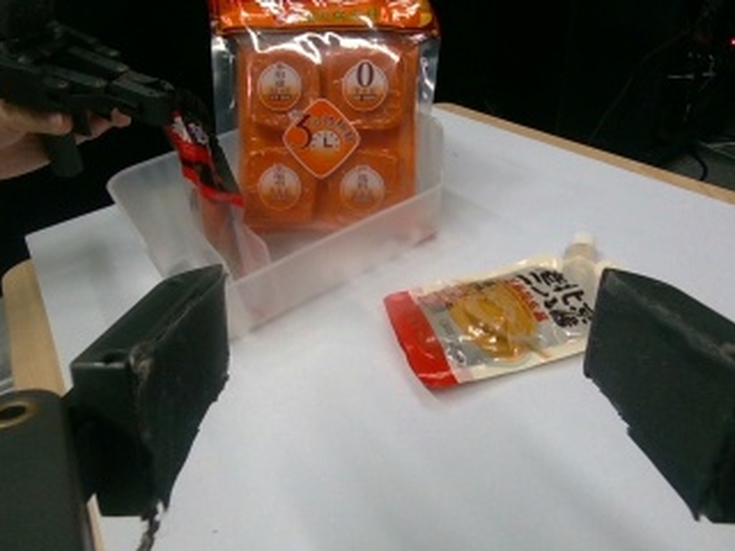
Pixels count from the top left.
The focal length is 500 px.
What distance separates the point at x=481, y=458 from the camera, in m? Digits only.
0.259

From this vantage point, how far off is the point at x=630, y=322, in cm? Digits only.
8.5

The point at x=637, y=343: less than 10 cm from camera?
yes

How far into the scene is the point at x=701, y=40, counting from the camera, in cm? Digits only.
158.3

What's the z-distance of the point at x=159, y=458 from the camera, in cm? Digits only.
6.9

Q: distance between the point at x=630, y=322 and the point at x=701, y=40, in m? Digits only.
1.956

